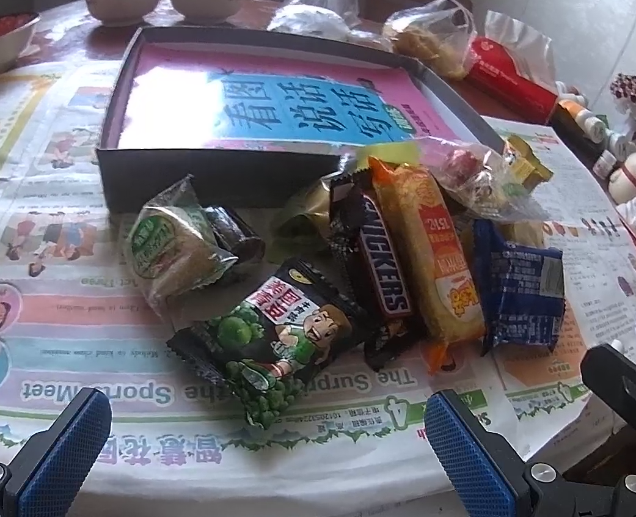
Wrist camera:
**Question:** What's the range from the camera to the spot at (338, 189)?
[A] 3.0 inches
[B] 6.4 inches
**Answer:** B

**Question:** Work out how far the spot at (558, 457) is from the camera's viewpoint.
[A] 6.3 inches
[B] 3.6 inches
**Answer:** A

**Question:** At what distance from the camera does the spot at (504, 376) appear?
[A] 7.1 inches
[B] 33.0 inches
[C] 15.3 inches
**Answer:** A

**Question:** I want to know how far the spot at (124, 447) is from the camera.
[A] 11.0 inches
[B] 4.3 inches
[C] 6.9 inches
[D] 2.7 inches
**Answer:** B

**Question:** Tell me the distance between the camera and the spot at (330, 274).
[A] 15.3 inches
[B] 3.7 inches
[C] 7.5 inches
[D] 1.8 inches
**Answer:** C

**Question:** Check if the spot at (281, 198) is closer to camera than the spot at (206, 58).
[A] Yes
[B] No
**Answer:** A

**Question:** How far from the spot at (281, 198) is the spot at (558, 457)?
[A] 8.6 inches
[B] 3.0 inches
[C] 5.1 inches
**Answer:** A

